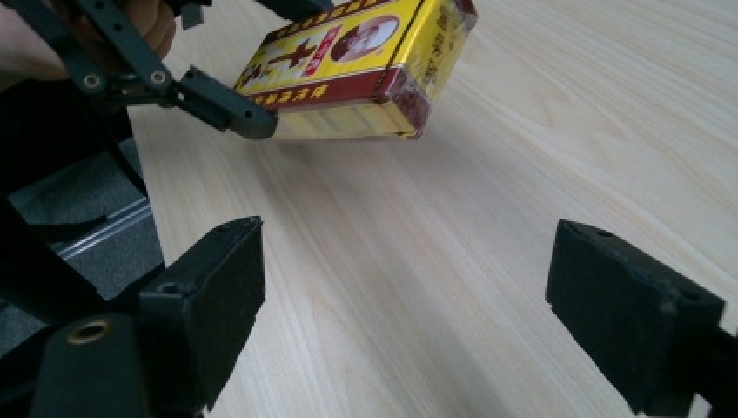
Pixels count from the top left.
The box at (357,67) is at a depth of 13 cm.
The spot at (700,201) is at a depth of 18 cm.
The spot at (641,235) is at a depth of 18 cm.
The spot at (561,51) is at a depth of 25 cm.
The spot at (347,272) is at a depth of 20 cm.
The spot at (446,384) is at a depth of 16 cm.
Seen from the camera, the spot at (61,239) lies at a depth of 104 cm.
